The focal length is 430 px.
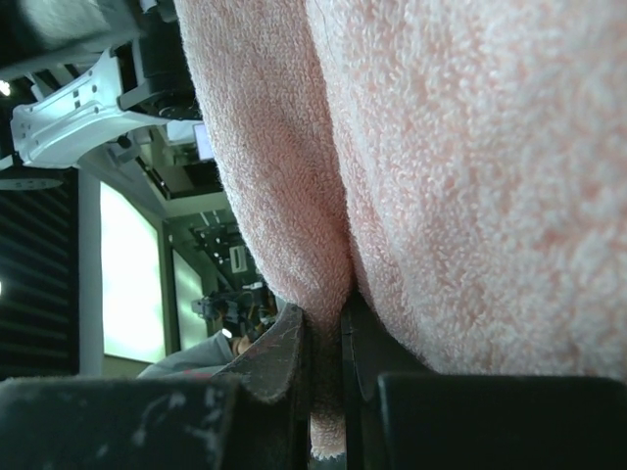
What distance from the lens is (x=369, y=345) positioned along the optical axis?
9.2 cm

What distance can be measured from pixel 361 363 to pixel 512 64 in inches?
2.29

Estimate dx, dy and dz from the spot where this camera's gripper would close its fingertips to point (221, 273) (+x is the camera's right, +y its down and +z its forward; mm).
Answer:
(-1148, 466, 5285)

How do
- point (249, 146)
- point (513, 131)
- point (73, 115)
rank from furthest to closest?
1. point (73, 115)
2. point (249, 146)
3. point (513, 131)

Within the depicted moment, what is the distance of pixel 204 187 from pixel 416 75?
573.2 centimetres

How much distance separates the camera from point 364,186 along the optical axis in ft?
0.327

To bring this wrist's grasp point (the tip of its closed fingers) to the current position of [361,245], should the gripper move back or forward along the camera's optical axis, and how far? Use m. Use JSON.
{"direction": "back", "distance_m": 0.041}

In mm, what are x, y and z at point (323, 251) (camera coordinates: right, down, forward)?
(3, 4, 115)

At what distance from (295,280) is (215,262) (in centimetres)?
548.5

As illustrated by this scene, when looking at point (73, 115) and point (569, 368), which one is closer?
point (569, 368)

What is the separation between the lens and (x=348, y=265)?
11.9 cm

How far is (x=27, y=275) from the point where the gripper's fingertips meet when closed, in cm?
366.5

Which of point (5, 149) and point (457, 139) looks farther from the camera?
point (5, 149)

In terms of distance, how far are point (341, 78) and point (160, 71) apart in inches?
12.34

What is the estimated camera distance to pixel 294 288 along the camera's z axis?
0.118 metres

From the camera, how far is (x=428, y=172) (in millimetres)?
77

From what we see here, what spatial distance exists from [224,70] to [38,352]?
3612mm

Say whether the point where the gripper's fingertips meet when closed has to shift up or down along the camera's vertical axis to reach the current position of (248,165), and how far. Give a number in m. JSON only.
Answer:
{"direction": "up", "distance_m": 0.039}

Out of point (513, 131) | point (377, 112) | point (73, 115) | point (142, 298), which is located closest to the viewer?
point (513, 131)

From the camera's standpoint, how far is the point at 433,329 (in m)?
0.086

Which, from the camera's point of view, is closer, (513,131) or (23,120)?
(513,131)

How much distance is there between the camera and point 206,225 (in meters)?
5.465

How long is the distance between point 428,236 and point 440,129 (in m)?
0.020

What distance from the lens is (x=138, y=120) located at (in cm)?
40.0

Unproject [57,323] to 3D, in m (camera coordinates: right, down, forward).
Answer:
(-1.912, 0.665, 3.295)

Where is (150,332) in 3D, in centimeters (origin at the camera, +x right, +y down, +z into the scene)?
(-167.6, 100.8, 449.4)

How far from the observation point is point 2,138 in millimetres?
481
